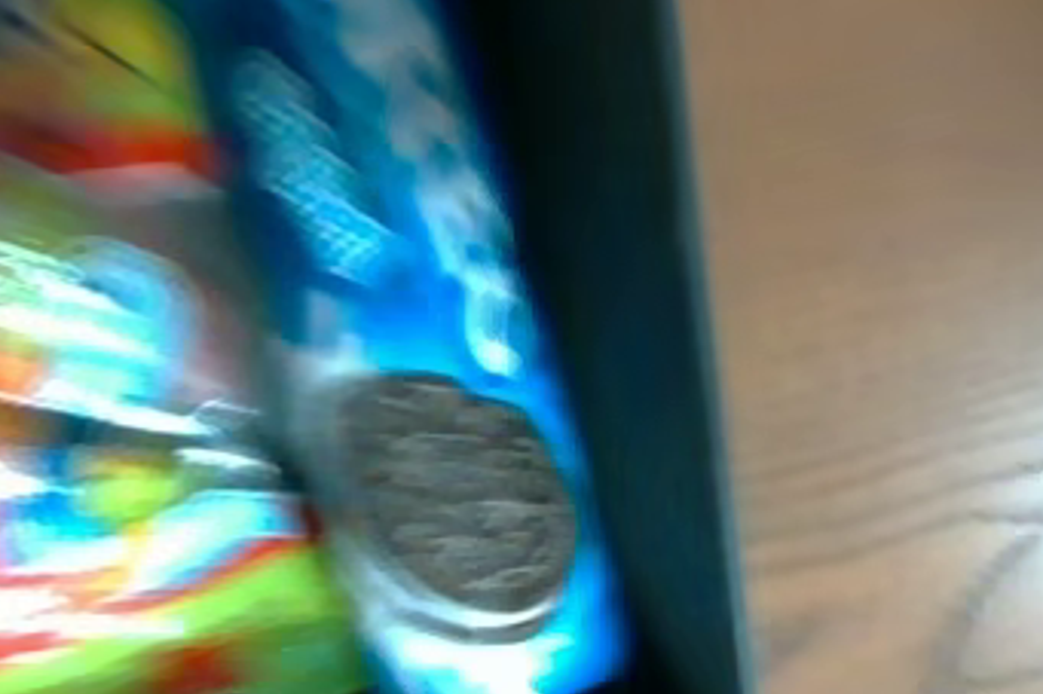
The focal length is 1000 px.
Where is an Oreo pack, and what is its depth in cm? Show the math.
Location: (423, 411)
Edges: (263, 306), (508, 228)
Apparent span = sqrt((508 - 263)^2 + (306 - 228)^2) = 257 px
Real span ≈ 3.9 cm
Depth = focal length * real span / apparent span = 1000 * 3.9 / 257 = 15.2 cm
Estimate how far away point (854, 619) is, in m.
0.271
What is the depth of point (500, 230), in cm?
15.5
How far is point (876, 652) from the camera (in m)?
0.277
